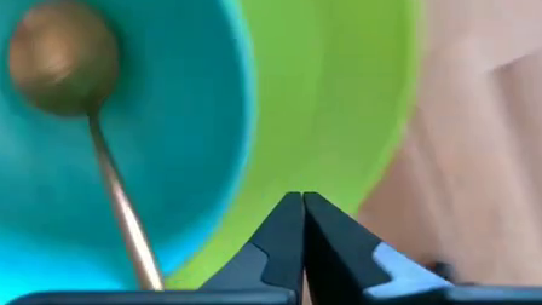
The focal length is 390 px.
Locate a gold spoon with one point.
Answer:
<62, 56>
Tell me the distance from the viewpoint to point <61, 266>.
Answer:
0.156 meters
